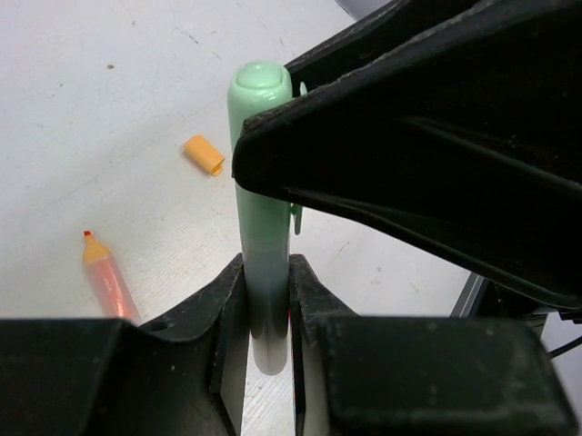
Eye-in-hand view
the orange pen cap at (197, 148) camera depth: 37.1 cm
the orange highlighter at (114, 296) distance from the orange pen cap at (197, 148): 16.6 cm
